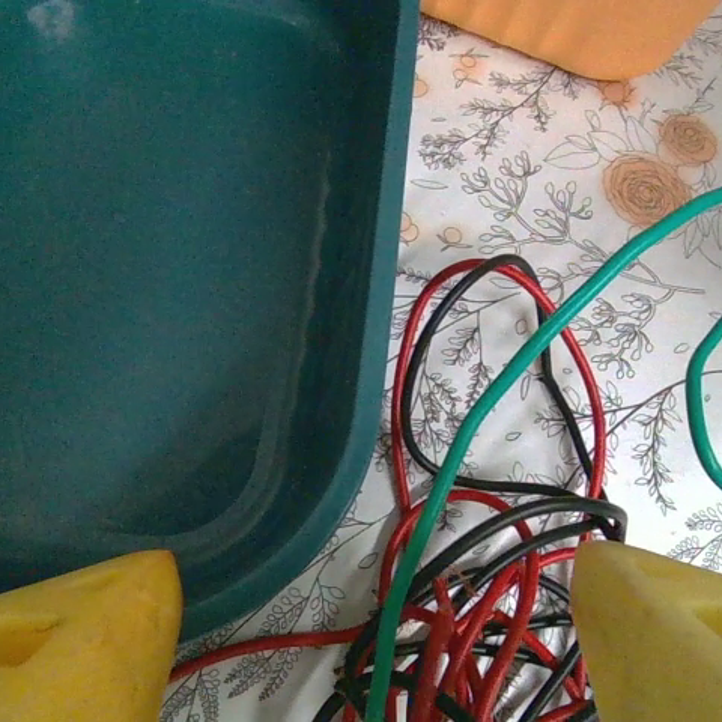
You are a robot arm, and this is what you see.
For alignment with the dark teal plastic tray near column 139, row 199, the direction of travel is left.
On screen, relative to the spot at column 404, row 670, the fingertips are higher.
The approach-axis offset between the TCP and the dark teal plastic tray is 12.8 cm.
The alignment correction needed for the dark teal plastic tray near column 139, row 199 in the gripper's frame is 7.7 cm left and 3.6 cm up.
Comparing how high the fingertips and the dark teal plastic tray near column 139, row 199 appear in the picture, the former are lower.
